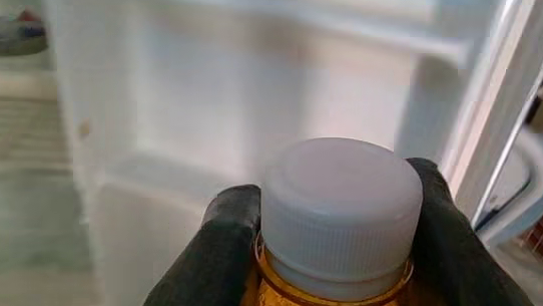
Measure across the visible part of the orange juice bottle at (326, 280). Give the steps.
Actual size ≈ 2.6 cm
Edges: (263, 280), (406, 280)
Apparent size = 406 − 263 = 143 px
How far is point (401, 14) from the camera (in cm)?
27.7
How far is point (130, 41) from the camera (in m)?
0.366
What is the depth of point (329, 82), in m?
0.338
